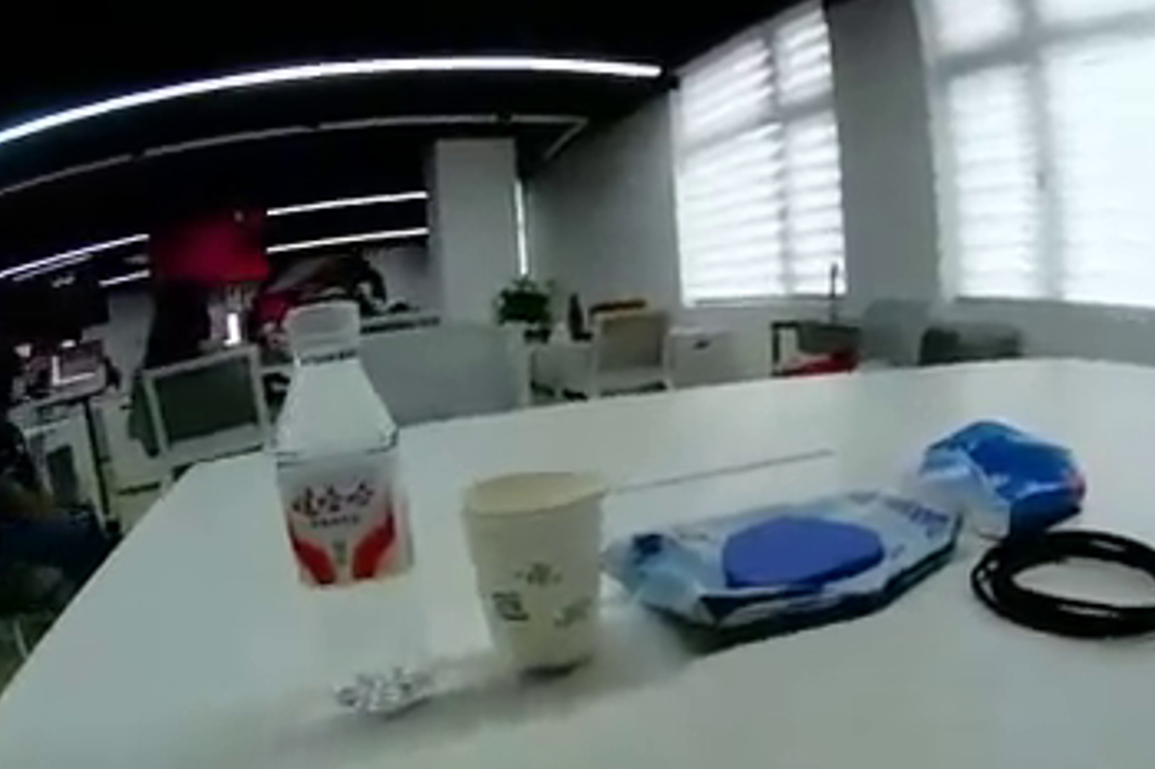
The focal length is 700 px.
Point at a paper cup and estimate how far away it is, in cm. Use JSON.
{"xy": [532, 526], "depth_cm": 29.5}
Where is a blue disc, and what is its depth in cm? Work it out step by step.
Pixel: (790, 552)
Endpoints: (724, 551), (882, 551)
Apparent size = 882 - 724 = 158 px
Real size ≈ 9.8 cm
Distance from the camera = focal length · real size / apparent size = 700 · 9.8 / 158 = 43.4 cm
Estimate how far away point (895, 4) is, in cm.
272.4
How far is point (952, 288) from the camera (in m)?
2.948
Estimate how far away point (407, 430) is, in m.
1.071
